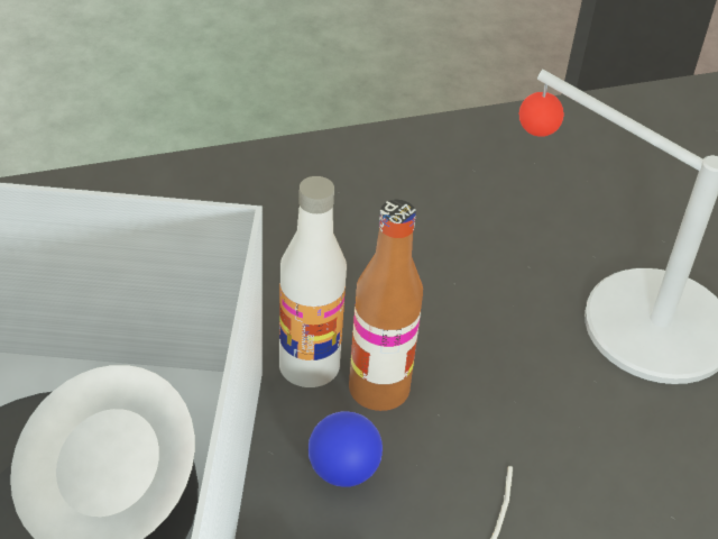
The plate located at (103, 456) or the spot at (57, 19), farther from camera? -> the spot at (57, 19)
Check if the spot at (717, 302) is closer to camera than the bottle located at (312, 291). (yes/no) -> no
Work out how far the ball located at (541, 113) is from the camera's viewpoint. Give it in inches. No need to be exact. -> 44 in
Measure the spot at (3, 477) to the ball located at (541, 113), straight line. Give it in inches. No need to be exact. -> 23 in
